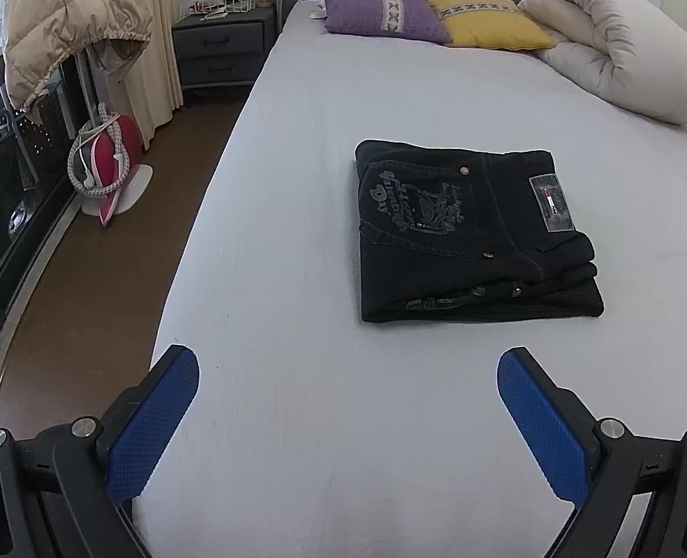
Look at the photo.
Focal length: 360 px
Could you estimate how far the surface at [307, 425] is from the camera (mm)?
279 millimeters.
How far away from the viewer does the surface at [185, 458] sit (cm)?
25 centimeters.
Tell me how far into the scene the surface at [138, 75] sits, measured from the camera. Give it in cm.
128 centimeters.
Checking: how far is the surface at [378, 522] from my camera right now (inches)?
9 inches.
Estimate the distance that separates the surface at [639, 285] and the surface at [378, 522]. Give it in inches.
16 inches.
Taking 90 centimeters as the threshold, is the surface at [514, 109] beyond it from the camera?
Nope.
